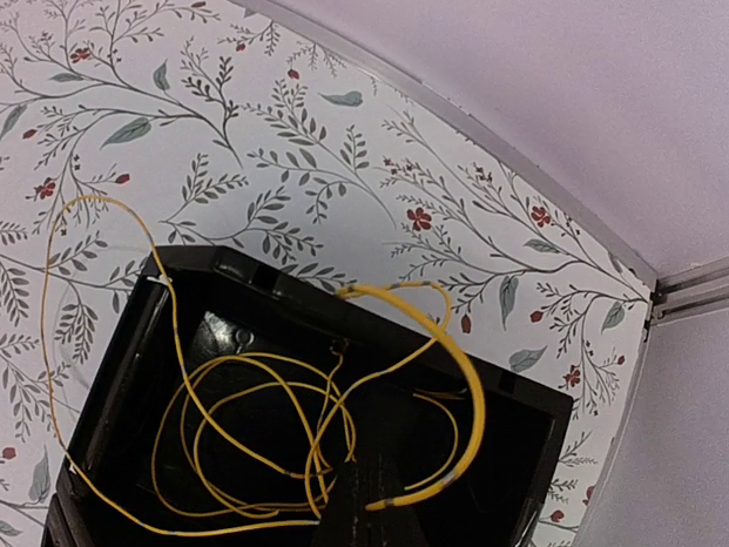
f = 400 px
range point (93, 24) to point (228, 157) (cm) ... 17.3
measured depth of point (654, 120) (cm) ... 19.6
point (113, 201) distance to camera (cm) ... 18.6
point (417, 24) observed depth (cm) ... 23.6
closest between point (187, 188) and point (625, 451) ... point (187, 188)
